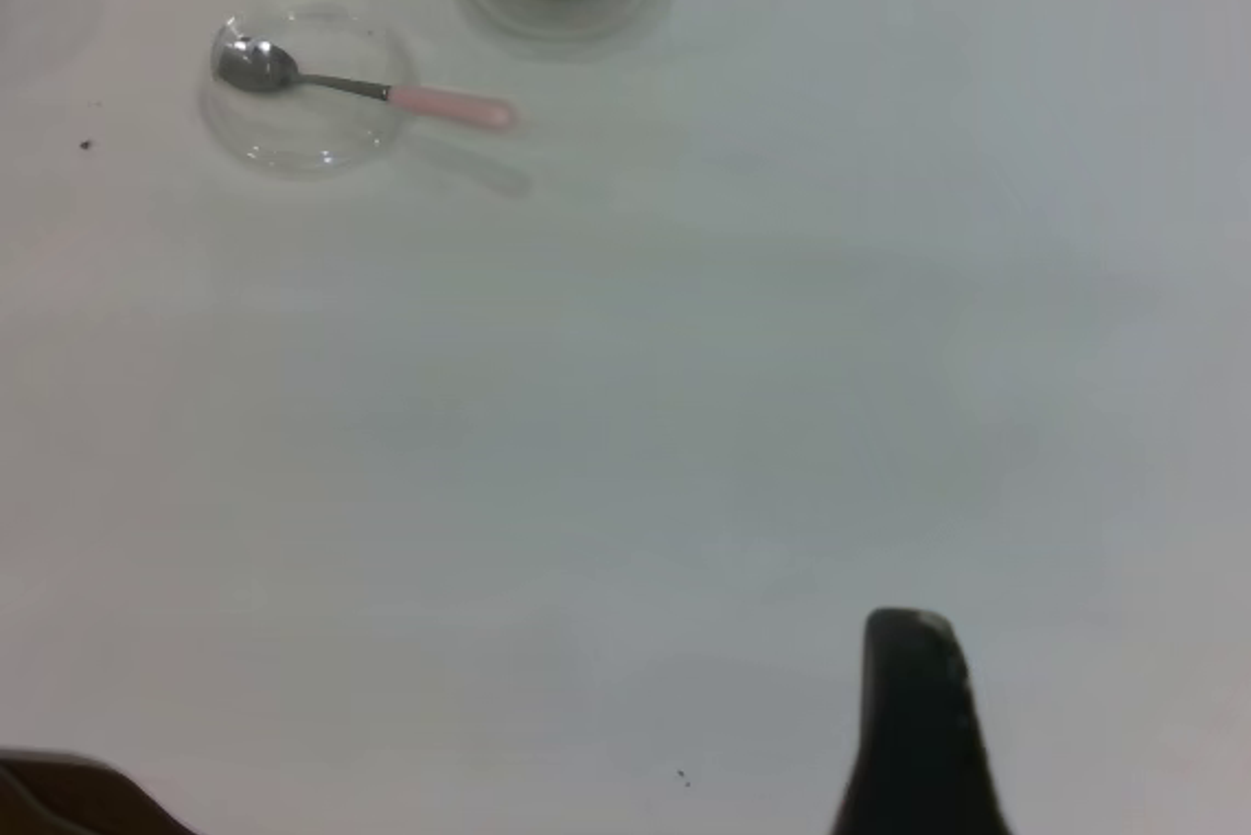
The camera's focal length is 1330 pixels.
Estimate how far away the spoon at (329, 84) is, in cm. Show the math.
Physical span ≈ 12.7 cm
Edge pixels: (217, 56), (506, 128)
Apparent span = √((506 - 217)² + (128 - 56)²) = 298 px
Depth = focal length × physical span / apparent span = 1330 × 12.7 / 298 = 56.7 cm
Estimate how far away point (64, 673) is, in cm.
44.4
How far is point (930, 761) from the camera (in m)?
0.096
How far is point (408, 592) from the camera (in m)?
0.463
